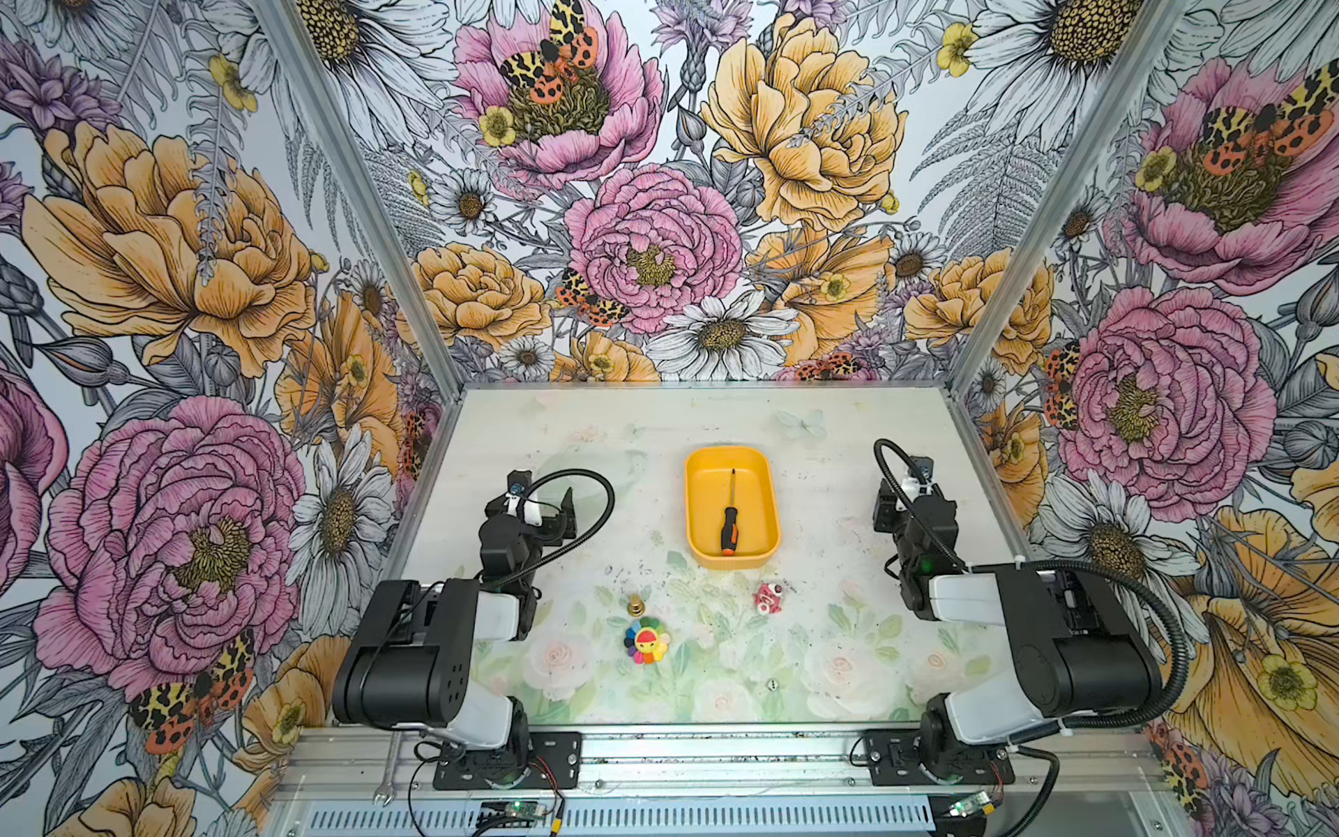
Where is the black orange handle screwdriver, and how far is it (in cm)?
(731, 538), 95.1 cm
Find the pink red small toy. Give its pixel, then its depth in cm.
(767, 598), 86.4 cm
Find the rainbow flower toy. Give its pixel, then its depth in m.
(646, 639), 0.851 m
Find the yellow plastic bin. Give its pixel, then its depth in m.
(718, 476), 1.082 m
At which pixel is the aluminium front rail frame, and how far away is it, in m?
(363, 779), 0.745 m
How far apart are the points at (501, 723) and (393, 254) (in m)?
0.830
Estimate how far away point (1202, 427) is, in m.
0.694
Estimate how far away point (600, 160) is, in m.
0.894
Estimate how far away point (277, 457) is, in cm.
73.9
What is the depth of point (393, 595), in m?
0.501
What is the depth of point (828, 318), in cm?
114.2
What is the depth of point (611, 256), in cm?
102.7
